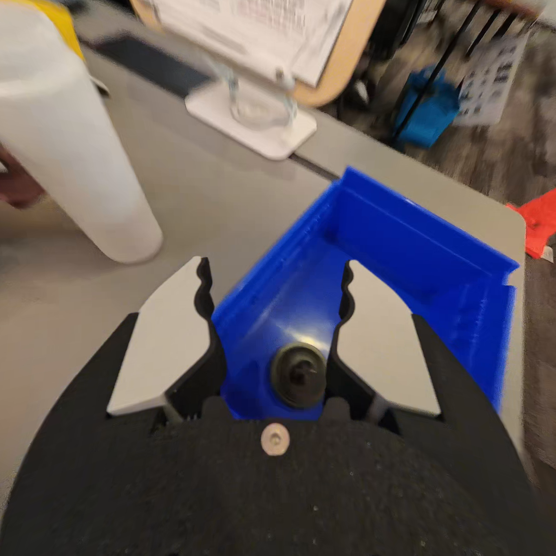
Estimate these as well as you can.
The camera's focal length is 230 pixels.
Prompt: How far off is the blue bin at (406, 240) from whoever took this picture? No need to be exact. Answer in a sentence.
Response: It's 0.30 m away.

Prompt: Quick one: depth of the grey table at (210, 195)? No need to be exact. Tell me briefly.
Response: 0.36 m.

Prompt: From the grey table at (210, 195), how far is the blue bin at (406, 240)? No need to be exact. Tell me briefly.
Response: Roughly 0.29 m.

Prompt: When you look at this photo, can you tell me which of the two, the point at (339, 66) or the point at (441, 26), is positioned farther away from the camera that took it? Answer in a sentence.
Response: It's the point at (441, 26).

